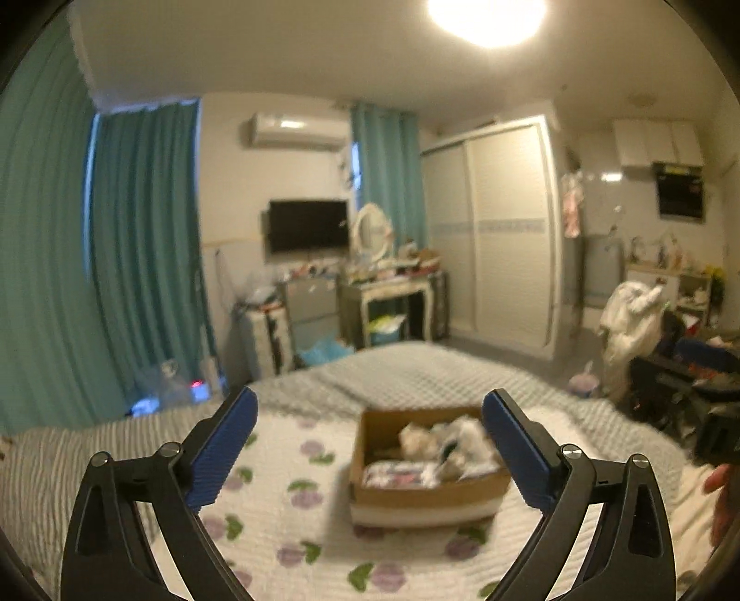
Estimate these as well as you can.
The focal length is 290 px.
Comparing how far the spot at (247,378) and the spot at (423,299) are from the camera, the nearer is the spot at (247,378).
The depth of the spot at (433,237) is 2.99 meters.
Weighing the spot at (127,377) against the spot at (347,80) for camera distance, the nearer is the spot at (127,377).
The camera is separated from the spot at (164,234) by 1.69 meters.
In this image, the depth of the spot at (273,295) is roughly 1.92 meters.
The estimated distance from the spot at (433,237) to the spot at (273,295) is 1.87 meters.
